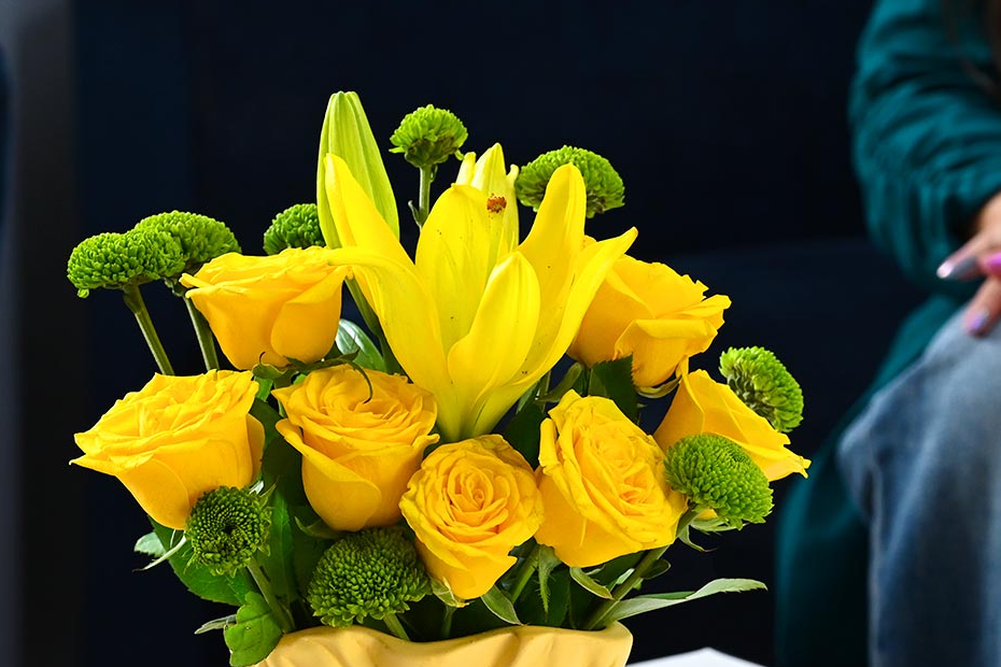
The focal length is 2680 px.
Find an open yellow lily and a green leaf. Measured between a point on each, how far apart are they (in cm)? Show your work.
Open yellow lily: at (475, 289), depth ≈ 86.7 cm
Green leaf: at (679, 598), depth ≈ 90.0 cm
Offset in the image plane ≈ 12.3 cm
Depth offset = 90.0 - 86.7 = 3.3 cm
Straight-line distance = √(offset in the image plane² + depth offset²) = √(12.3² + 3.3²) = 12.7 cm
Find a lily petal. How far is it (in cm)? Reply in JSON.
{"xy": [495, 349], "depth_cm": 85.2}
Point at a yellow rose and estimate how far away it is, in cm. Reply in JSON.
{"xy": [179, 442], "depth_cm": 83.4}
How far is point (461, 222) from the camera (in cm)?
86.4
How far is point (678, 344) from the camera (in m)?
0.89
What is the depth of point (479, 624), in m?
0.91
